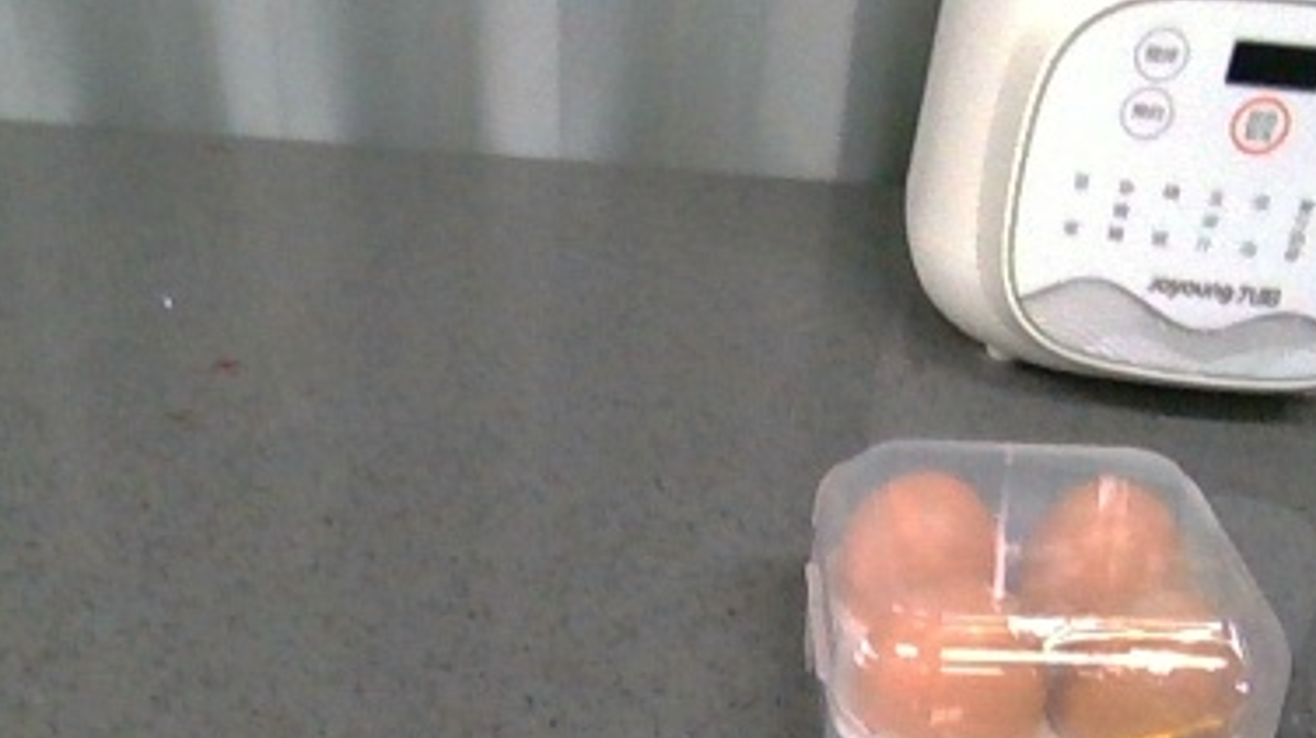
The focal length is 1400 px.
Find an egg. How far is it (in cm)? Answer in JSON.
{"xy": [1149, 673], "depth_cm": 29.1}
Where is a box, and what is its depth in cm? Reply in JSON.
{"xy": [1048, 645], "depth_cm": 29.9}
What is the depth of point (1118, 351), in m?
0.51
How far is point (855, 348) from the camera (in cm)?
56.3
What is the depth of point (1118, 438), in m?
0.51
